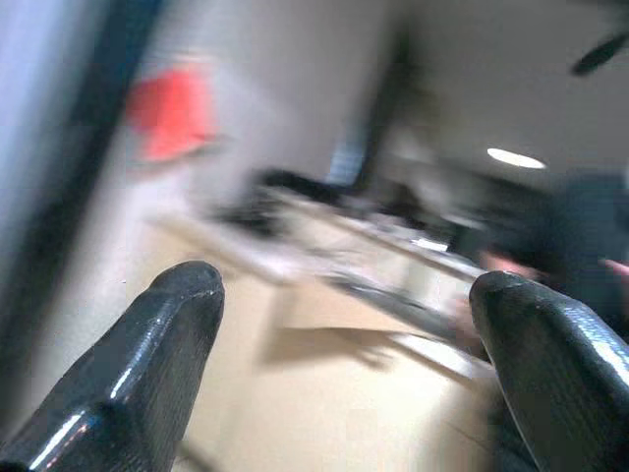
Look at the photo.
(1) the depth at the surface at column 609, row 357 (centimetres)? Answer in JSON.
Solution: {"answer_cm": 6.2}
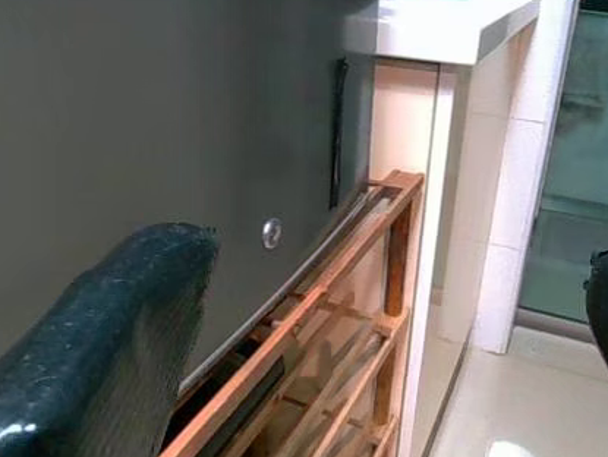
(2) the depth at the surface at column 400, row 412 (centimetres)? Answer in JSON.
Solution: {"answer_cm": 82.2}
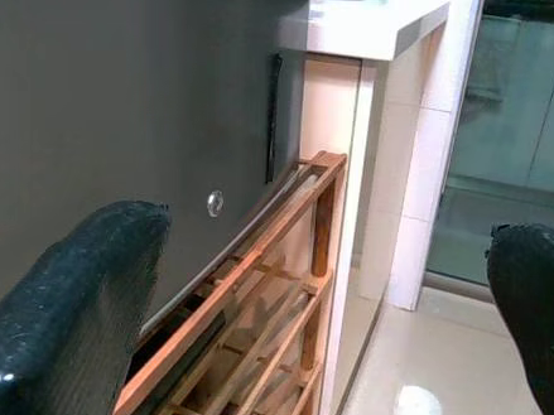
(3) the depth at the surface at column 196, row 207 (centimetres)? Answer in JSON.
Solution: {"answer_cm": 37.2}
